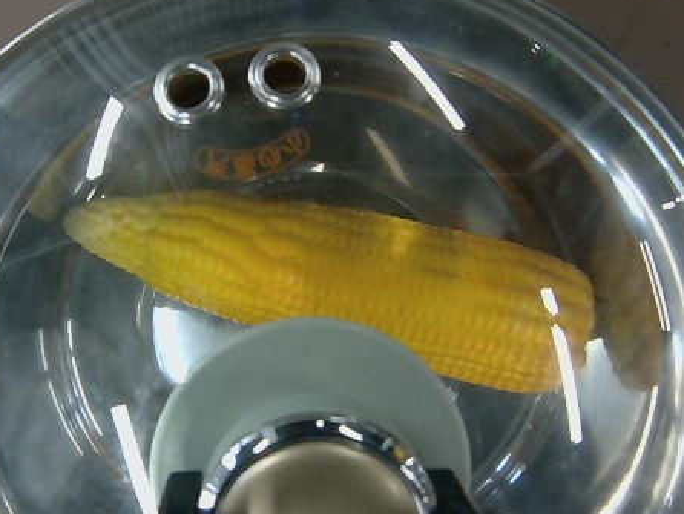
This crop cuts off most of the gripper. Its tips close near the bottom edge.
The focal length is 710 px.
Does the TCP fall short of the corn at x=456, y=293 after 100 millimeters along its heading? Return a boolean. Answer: False
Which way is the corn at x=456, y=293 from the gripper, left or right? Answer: Right, as far as I can tell.
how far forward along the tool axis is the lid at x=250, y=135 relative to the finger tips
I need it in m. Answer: I'd say 0.079 meters.
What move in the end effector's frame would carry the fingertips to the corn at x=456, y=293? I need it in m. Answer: Move 0.051 meters right, 0.038 meters up and 0.068 meters forward.
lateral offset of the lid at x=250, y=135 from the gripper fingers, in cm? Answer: 1.4 centimeters left or so.
